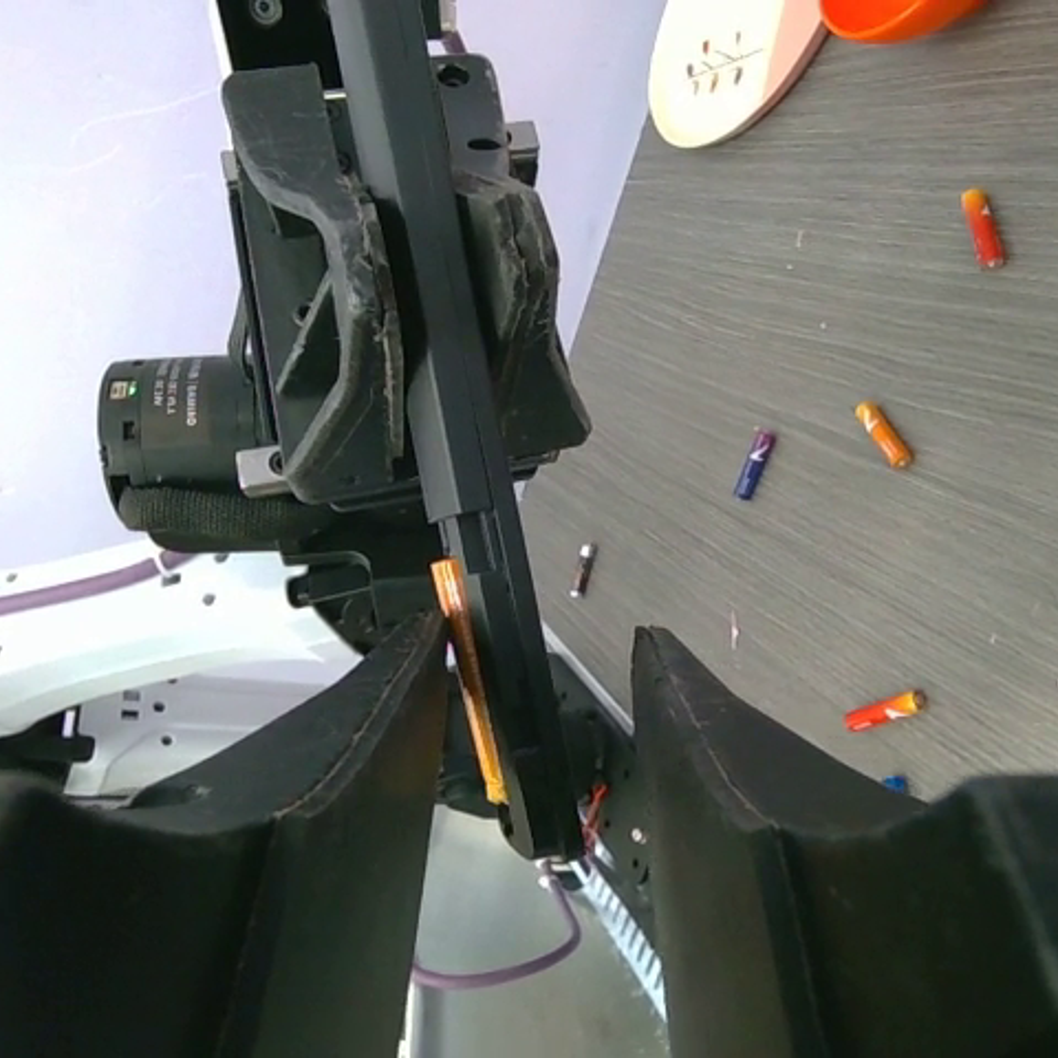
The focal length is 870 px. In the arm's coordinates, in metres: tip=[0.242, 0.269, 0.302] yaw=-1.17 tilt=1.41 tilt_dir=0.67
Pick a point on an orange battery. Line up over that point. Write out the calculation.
Orange battery: pixel (466, 684)
Spot straight below the gripper: right of the image
Gap right in the image ~ -0.001 m
Gap up in the image ~ -0.010 m
Image right, in the arm's axes = (cos(yaw), sin(yaw)) = (cos(-1.17), sin(-1.17)) = (0.390, -0.921)
Image up, in the arm's axes = (-sin(yaw), cos(yaw)) = (0.921, 0.390)
Move = gap right * image right + gap up * image up = -0.001 * (0.390, -0.921) + (-0.010) * (0.921, 0.390) = (-0.010, -0.003) m
Target = tip + move = (0.242, 0.269) + (-0.010, -0.003) = (0.232, 0.266) m
Distance to move = sqrt((-0.010)**2 + (-0.003)**2) = 0.010 m
Lined up already (within 0.02 m)? 0.010 < 0.02, so yes
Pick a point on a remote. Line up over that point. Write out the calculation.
Remote: pixel (441, 333)
Spot straight below the gripper: right of the image
Gap right in the image ~ 0.027 m, ignoring height (the point only appears left of the landing spot because of the viewpoint)
Gap up in the image ~ 0.033 m
Image right, in the arm's axes = (cos(yaw), sin(yaw)) = (cos(-1.17), sin(-1.17)) = (0.390, -0.921)
Image up, in the arm's axes = (-sin(yaw), cos(yaw)) = (0.921, 0.390)
Move = gap right * image right + gap up * image up = 0.027 * (0.390, -0.921) + 0.033 * (0.921, 0.390) = (0.041, -0.012) m
Target = tip + move = (0.242, 0.269) + (0.041, -0.012) = (0.283, 0.257) m
Distance to move = sqrt(0.041**2 + (-0.012)**2) = 0.043 m
Lined up already (within 0.02 m)? 0.043 >= 0.02, so no
